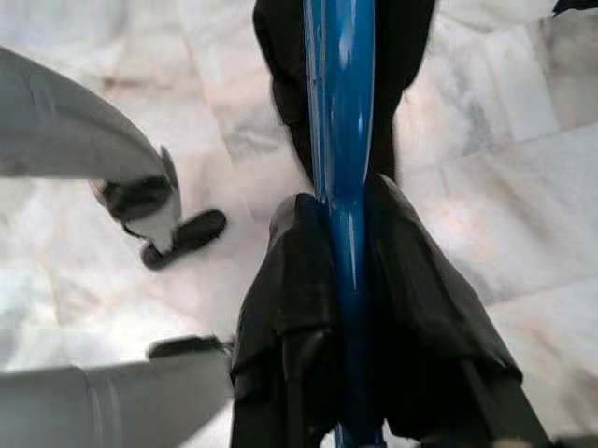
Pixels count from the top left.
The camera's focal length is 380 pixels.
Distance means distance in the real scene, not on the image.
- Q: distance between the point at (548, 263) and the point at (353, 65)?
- 83.2 centimetres
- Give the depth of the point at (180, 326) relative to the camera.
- 74.4 centimetres
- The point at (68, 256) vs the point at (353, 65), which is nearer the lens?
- the point at (353, 65)
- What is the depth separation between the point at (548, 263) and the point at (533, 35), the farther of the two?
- 13.9 centimetres
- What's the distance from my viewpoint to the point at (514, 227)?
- 75.7 centimetres
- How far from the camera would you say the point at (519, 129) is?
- 81.3 centimetres
